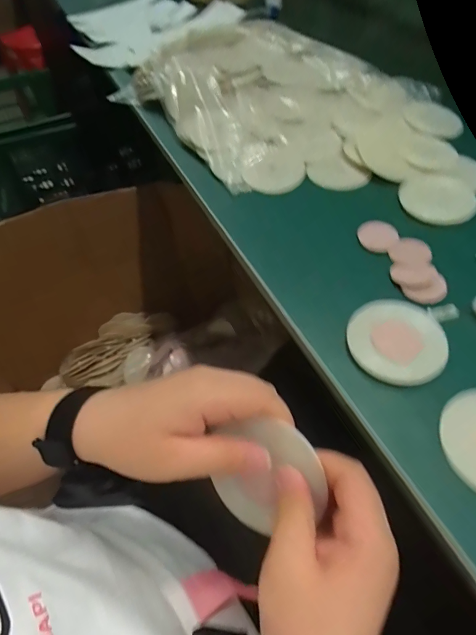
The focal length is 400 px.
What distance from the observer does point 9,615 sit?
0.603ft

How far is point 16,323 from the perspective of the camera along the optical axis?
3.457ft

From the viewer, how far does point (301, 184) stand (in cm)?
52.6

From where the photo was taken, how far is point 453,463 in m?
0.312

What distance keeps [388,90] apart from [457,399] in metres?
0.494

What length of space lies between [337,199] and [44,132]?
112.1 centimetres

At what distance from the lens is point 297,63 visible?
0.656 m

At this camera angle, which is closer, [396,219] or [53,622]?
[53,622]

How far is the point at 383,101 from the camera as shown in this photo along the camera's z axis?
595 mm

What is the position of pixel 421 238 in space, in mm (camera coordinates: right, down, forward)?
(207, -89, 449)

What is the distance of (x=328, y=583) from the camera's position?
0.686 feet

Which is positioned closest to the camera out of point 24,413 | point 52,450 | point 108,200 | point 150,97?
point 52,450

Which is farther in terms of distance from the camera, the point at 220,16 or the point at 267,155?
the point at 220,16

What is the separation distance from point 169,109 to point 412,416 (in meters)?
0.552

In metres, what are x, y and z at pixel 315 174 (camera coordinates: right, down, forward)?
(0.102, -0.188, 0.526)

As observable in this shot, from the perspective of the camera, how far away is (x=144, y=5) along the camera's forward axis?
0.966 meters

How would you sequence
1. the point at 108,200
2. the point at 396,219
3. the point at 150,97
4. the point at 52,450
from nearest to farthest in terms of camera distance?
the point at 52,450
the point at 396,219
the point at 150,97
the point at 108,200

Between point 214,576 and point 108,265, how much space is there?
2.822 feet

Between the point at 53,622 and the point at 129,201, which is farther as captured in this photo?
the point at 129,201

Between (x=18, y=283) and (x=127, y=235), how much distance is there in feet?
0.927

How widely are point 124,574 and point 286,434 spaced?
0.500 ft

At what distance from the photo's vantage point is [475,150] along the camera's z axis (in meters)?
0.540

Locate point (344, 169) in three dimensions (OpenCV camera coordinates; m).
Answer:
(0.140, -0.195, 0.523)
